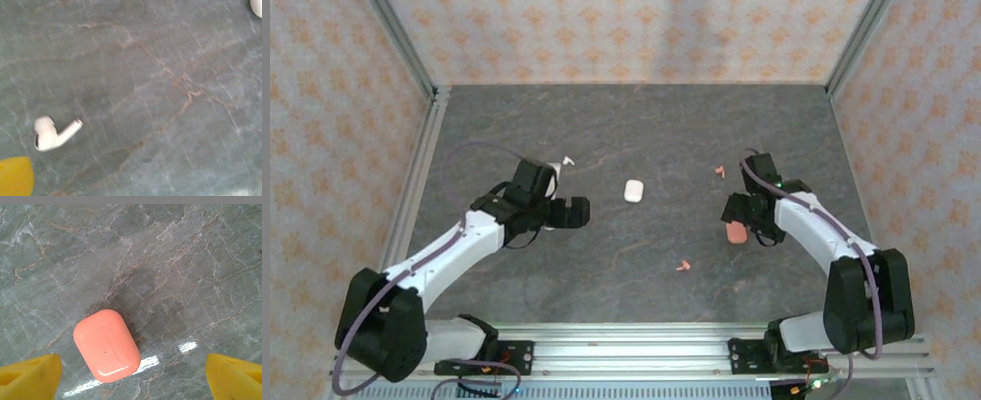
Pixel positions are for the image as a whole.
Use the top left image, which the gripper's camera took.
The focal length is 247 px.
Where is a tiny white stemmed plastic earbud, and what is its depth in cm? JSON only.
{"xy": [53, 133], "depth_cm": 16.9}
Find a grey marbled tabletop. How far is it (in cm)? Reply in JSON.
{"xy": [159, 46], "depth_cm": 20.2}
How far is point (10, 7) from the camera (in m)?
0.178
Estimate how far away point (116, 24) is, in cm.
19.5
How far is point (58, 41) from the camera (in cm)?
18.4
